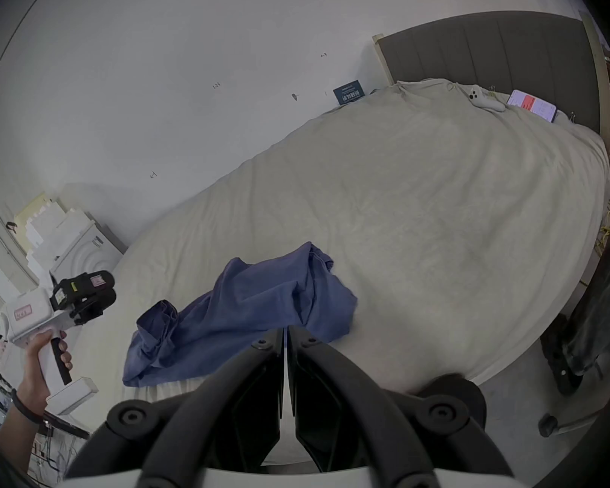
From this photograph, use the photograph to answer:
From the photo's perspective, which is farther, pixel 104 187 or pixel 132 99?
pixel 104 187

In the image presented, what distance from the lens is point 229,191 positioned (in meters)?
0.79

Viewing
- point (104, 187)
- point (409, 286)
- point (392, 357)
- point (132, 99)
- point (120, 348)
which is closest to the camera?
point (392, 357)

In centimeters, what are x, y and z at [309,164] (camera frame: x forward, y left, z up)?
(60.2, -1.6, 23.3)

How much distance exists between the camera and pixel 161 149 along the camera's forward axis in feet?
3.29

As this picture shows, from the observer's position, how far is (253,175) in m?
0.79

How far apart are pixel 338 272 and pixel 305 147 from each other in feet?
1.97

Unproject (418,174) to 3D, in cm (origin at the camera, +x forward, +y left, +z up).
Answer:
(36.3, -21.9, 13.0)

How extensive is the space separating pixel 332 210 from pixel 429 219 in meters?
0.18

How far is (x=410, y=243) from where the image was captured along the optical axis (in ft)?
0.91

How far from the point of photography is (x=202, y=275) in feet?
1.47

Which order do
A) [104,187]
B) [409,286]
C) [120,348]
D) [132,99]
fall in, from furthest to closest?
[104,187], [132,99], [120,348], [409,286]

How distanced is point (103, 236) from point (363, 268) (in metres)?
1.69

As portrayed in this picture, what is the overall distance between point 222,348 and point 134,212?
1.46 m

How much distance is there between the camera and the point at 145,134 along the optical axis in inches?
36.22

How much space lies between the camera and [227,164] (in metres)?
1.16

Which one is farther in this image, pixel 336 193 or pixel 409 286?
pixel 336 193

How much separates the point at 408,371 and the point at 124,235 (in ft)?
6.00

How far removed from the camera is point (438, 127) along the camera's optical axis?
0.43 meters

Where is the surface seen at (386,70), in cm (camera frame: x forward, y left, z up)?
(92.6, -50.6, 100.3)

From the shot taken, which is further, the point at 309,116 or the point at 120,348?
the point at 309,116

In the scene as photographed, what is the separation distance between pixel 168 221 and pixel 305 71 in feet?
3.68

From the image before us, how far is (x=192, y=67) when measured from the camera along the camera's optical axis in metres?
0.78
